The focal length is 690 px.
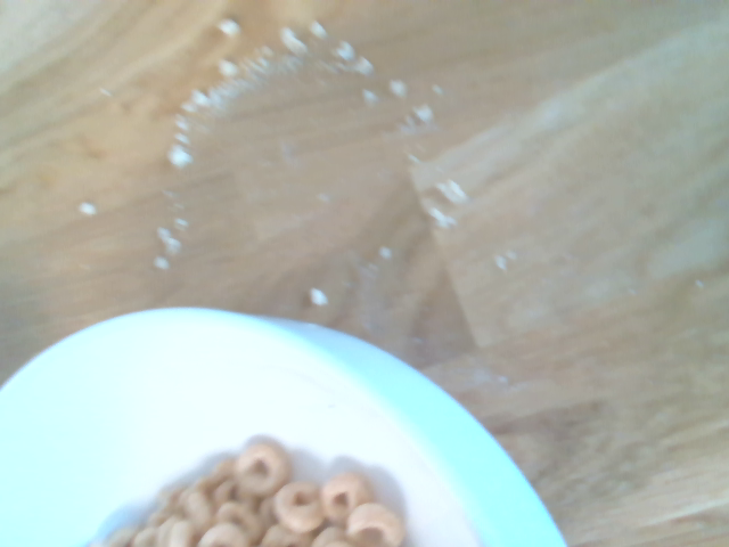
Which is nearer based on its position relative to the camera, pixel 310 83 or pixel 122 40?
pixel 310 83

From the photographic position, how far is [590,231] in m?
0.16

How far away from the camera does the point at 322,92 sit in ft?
0.64

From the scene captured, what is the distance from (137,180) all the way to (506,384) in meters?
0.13

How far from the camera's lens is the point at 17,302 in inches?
9.10

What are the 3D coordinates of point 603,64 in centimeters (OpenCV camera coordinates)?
(5.7, -4.9, 16.7)

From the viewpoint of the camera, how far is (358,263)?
18.6 centimetres

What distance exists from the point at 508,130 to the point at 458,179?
1.7cm

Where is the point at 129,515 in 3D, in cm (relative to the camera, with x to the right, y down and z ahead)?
(-6.4, 6.6, 18.7)

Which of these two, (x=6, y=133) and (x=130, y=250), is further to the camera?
(x=6, y=133)

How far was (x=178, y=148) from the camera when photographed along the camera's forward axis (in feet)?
0.70

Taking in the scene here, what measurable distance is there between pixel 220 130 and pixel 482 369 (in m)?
0.10

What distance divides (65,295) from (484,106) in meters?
0.14

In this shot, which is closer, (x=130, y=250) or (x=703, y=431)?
(x=703, y=431)

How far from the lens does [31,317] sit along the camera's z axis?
22.8cm

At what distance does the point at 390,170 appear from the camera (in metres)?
0.18

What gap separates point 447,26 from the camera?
7.19 inches
